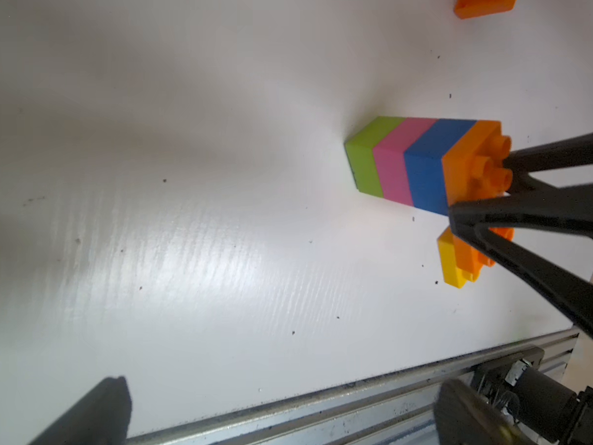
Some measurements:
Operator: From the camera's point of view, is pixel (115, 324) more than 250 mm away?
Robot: No
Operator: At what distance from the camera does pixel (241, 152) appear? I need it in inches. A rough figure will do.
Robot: Around 6 in
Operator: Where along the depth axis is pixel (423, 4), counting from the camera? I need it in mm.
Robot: Around 190 mm
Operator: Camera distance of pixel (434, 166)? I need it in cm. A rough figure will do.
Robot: Around 15 cm
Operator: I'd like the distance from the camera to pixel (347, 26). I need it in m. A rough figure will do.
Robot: Around 0.16 m
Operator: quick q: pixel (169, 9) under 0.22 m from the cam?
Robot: Yes
